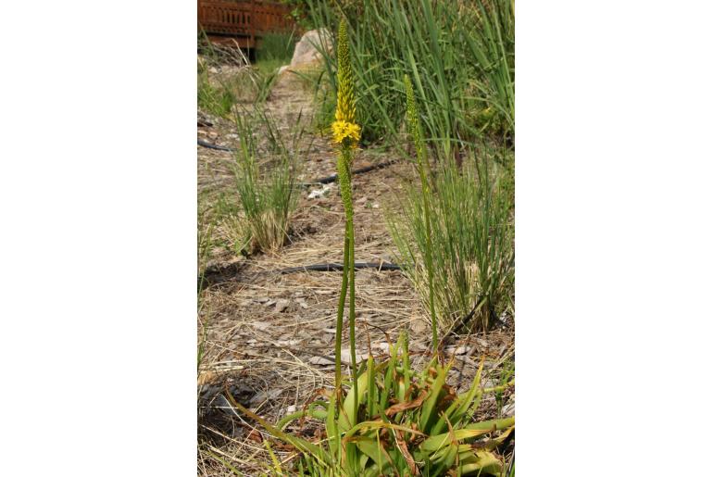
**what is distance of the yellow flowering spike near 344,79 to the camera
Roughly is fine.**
approximately 239 centimetres

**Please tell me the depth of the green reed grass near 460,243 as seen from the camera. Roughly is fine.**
approximately 319 centimetres

